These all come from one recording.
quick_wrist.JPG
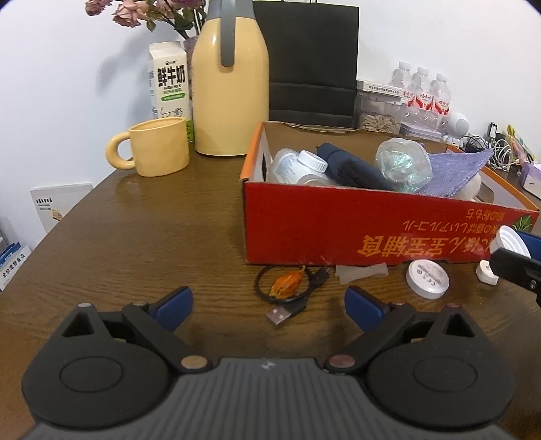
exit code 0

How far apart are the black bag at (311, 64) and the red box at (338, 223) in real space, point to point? 0.446m
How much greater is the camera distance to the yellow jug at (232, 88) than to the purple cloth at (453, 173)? 0.174m
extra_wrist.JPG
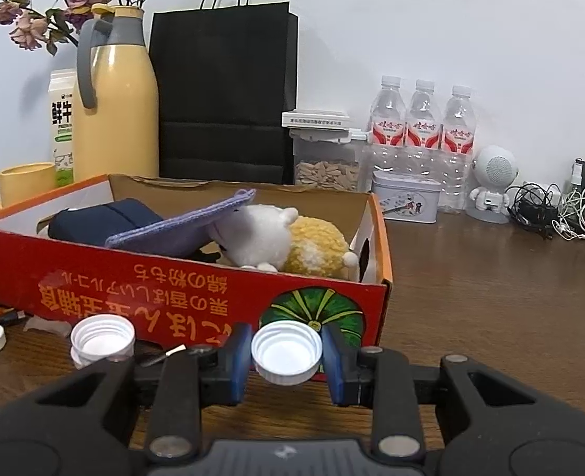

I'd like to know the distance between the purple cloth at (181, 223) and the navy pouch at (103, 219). 0.098m
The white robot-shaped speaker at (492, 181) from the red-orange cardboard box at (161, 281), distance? 0.595m
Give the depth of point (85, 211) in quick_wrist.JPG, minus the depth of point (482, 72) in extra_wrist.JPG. -0.335m
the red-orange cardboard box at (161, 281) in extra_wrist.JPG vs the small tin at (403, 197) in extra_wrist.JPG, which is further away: the small tin
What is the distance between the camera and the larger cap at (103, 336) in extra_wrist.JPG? 0.211m
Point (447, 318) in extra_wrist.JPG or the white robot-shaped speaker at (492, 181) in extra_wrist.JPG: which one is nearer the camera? point (447, 318) in extra_wrist.JPG
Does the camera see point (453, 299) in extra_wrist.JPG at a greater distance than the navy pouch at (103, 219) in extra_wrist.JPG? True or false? true
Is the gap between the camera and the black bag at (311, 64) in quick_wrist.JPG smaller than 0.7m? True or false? true
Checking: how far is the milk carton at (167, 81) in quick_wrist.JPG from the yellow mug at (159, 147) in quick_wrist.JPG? 0.196m
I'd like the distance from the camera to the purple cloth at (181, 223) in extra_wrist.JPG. 0.242m
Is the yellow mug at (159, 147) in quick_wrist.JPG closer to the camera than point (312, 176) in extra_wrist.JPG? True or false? true
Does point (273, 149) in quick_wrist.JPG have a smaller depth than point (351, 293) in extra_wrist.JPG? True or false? false
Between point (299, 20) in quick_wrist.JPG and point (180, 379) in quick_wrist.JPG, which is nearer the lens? point (180, 379) in quick_wrist.JPG
